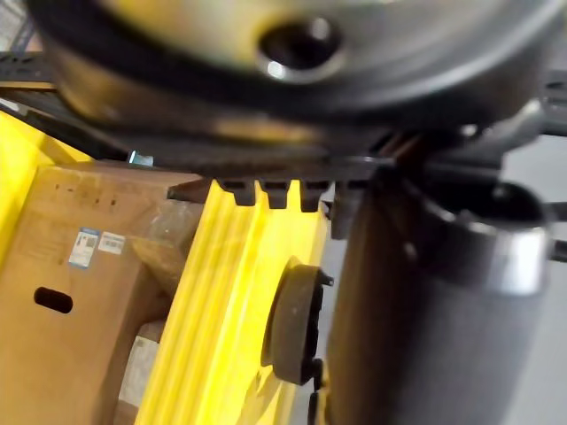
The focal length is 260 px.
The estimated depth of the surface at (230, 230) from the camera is two hundred four millimetres.
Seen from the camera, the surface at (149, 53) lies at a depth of forty millimetres.
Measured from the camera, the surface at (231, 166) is sixty-seven millimetres away.
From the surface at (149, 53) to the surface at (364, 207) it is fifty millimetres.
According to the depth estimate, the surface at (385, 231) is fifty-four millimetres from the camera.
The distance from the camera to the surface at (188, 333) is two hundred millimetres.
